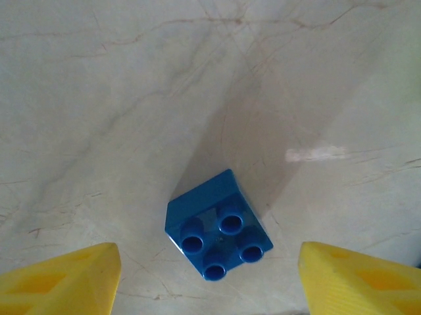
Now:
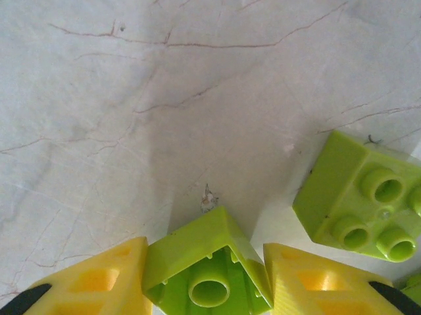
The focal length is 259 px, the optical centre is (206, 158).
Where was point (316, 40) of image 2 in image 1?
out of view
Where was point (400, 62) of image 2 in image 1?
out of view
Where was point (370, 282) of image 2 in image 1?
on the gripper
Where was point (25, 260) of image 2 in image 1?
out of view
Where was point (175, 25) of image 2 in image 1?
out of view
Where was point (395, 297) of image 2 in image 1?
on the gripper
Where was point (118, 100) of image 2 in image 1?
out of view
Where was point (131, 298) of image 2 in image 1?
on the gripper
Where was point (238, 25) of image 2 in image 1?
out of view
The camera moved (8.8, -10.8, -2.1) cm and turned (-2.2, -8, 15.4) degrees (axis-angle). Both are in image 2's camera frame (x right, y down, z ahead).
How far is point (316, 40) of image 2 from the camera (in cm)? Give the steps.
In image 1: out of view, so can't triangulate
Depth ≈ 7.2 cm
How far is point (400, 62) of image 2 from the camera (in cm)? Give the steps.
In image 1: out of view, so can't triangulate
Depth ≈ 7.6 cm
